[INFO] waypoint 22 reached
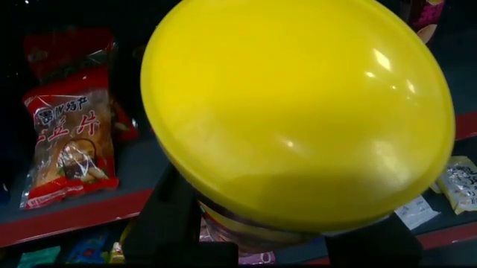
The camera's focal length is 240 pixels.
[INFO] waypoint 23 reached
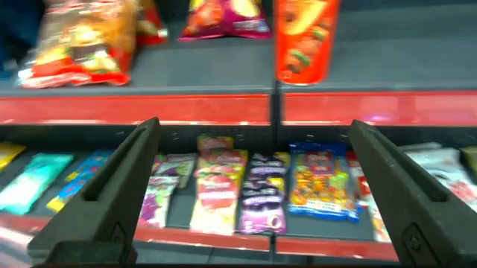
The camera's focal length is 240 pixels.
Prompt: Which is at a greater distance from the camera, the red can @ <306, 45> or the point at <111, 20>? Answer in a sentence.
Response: For the red can @ <306, 45> versus the point at <111, 20>, the deeper object is the point at <111, 20>.

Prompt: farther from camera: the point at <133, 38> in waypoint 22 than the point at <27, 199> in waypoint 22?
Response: yes

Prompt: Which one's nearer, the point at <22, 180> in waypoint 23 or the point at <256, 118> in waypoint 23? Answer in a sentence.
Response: In the depth comparison of the point at <22, 180> in waypoint 23 and the point at <256, 118> in waypoint 23, the closer one is the point at <256, 118> in waypoint 23.

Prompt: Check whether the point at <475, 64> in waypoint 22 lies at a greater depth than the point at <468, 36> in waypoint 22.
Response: no

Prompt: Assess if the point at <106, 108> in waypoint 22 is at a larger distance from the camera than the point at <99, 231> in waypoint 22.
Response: no

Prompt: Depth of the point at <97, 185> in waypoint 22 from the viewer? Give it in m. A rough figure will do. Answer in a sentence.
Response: Looking through the camera, the point at <97, 185> in waypoint 22 is about 0.42 metres away.

